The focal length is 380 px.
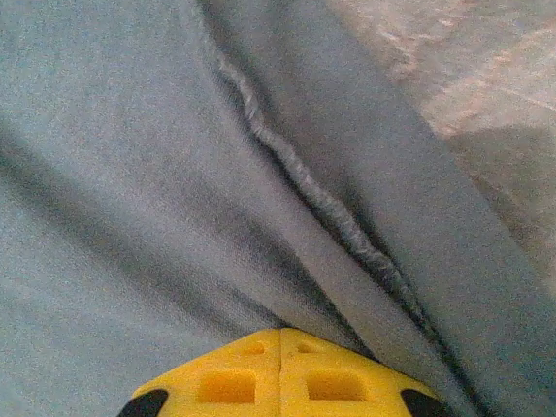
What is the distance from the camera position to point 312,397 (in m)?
0.072

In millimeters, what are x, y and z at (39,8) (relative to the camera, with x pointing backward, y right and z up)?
(-107, -67, 57)

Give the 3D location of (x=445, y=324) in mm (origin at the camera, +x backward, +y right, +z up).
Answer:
(-73, 33, -23)

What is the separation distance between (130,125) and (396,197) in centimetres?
7.5

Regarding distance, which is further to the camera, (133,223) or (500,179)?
(133,223)

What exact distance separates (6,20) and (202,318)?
103 mm

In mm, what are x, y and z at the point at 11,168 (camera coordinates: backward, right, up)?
(-118, -83, 13)

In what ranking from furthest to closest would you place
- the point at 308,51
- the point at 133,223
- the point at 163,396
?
the point at 133,223 → the point at 308,51 → the point at 163,396

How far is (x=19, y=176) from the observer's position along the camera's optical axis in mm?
117

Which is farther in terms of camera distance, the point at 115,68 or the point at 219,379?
the point at 115,68

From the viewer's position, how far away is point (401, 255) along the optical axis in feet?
0.254

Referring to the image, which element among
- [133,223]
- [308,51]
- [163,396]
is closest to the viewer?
[163,396]

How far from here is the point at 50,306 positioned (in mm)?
120

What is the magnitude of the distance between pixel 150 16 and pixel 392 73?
0.065 m

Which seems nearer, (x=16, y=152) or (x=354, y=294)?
(x=354, y=294)

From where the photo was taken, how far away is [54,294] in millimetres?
118

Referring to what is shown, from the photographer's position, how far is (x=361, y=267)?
3.24 inches

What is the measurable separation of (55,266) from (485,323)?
115 mm

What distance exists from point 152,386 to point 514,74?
3.46 inches

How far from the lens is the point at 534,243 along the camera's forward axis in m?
0.072

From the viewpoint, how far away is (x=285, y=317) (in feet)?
0.303

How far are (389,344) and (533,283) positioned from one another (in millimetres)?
28

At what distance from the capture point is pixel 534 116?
70mm
